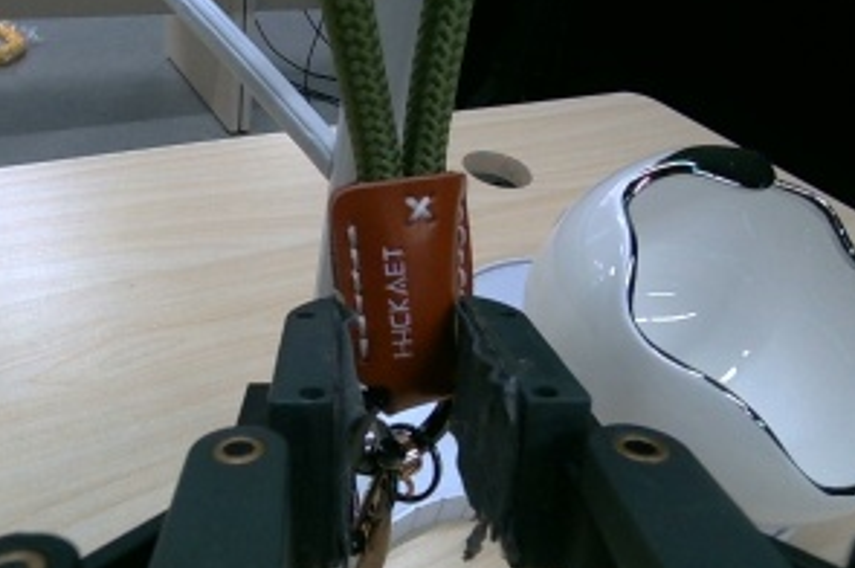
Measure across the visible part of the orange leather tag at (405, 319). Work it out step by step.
True span ≈ 3.8 cm
Opposite edges: (394, 180), (413, 405)
Span in the image = √((413 − 394)² + (405 − 180)²) = 226 px
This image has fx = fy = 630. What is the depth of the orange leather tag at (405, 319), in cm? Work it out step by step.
Depth = focal length × true span / span in the image = 630 × 3.8 / 226 = 10.6 cm
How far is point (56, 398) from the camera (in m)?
0.242
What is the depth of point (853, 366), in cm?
23.2
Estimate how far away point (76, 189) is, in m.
0.347
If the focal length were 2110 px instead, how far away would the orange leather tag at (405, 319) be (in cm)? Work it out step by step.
Depth = focal length × true span / span in the image = 2110 × 3.8 / 226 = 35.5 cm
